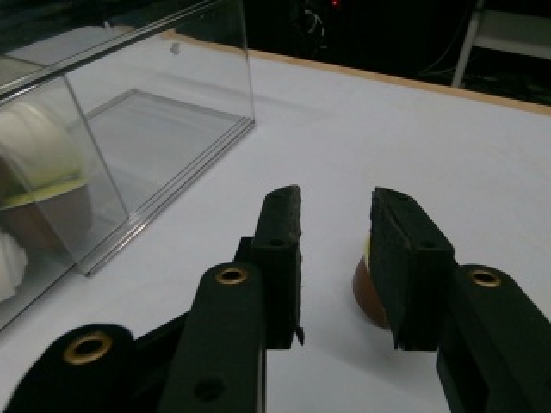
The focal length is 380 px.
Q1. Give me the difference in range between the point at (324, 35) and the point at (74, 191), the first being farther. Give it in millimeters. No need to be exact. Tell me briefly.
A1. Around 1636 mm deeper.

Q2. I wonder if the point at (266, 43) is further away from the camera than the point at (130, 102). Write 1 for yes and 0 for no.
A2. 1

Q3. is the point at (197, 49) closer than 200 mm to the camera
Write 1 for yes and 0 for no.
A3. 0

Q4. quick check: the point at (314, 112) or the point at (169, 78) closer to cam? Tell me briefly.
A4. The point at (169, 78) is nearer the lens.

Q5. How far do you reckon the point at (266, 43) is from the point at (324, 35) in millimeters? No need to be exact. Tell me briefly.
A5. I'd say 435 mm.

